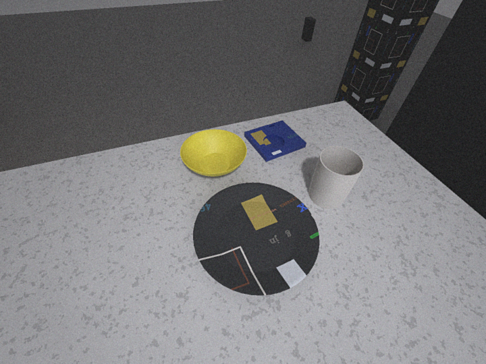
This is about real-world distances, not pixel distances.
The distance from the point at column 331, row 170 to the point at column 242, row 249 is 0.14 m.
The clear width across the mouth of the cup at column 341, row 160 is 0.05 m.
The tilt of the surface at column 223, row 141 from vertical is 43°.
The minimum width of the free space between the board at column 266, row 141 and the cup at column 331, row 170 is 0.07 m.
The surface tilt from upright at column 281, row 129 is 90°.
